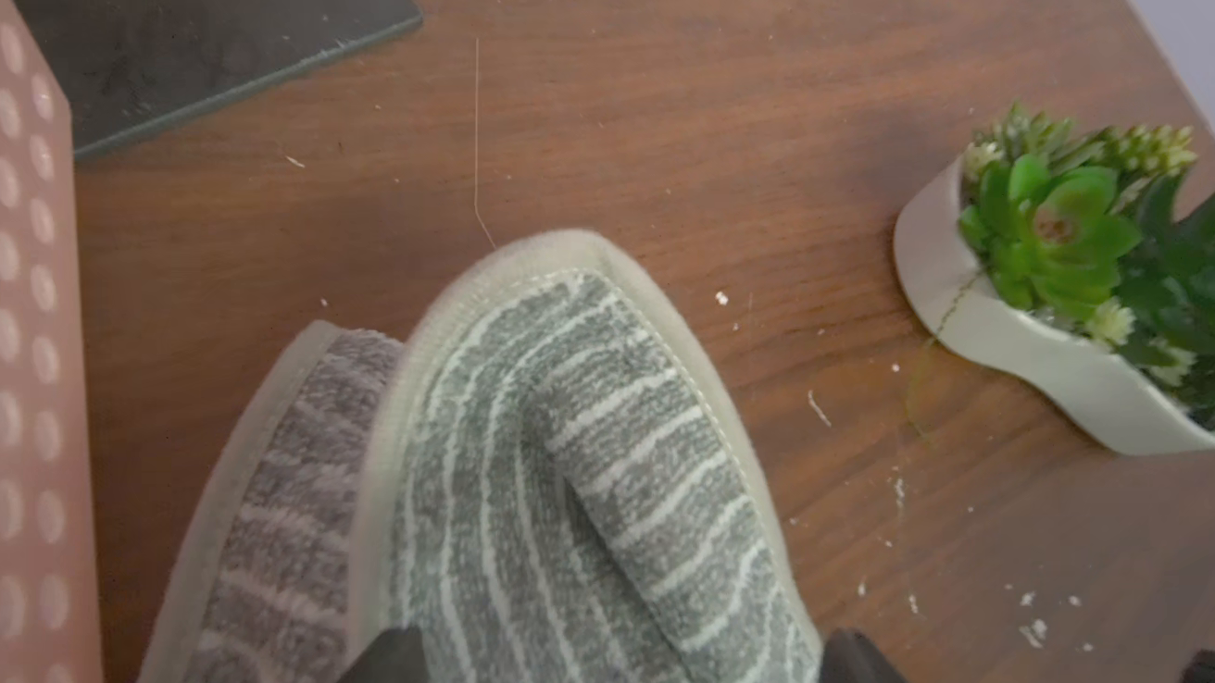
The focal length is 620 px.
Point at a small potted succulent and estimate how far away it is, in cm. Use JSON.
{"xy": [1186, 279], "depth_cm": 24.3}
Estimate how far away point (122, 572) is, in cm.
14.3
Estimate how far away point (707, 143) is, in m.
0.284
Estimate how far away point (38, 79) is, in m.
0.149
